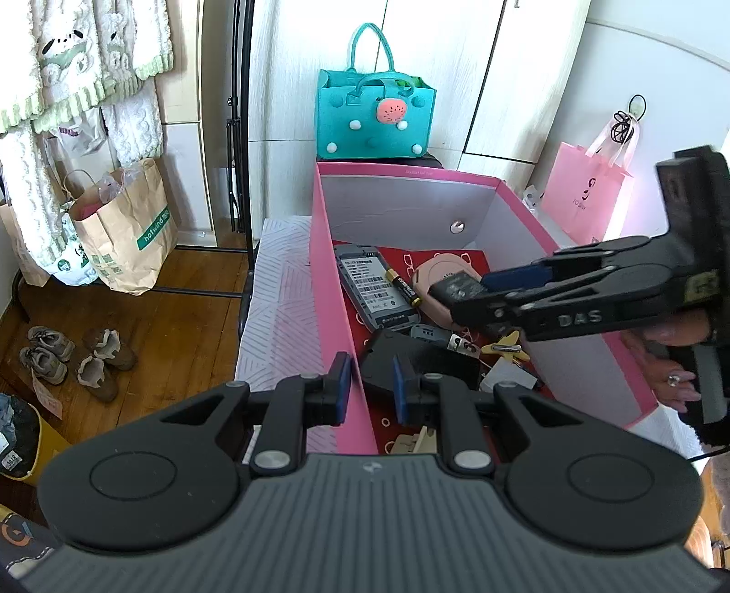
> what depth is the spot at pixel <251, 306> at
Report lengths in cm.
30.9 centimetres
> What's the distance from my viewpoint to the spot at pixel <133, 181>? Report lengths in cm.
75.4 centimetres
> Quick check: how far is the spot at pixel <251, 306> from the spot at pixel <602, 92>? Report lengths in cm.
121.8 centimetres
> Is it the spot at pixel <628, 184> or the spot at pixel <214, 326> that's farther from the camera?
the spot at pixel <214, 326>
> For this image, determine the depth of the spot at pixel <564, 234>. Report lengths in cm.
97.4 centimetres
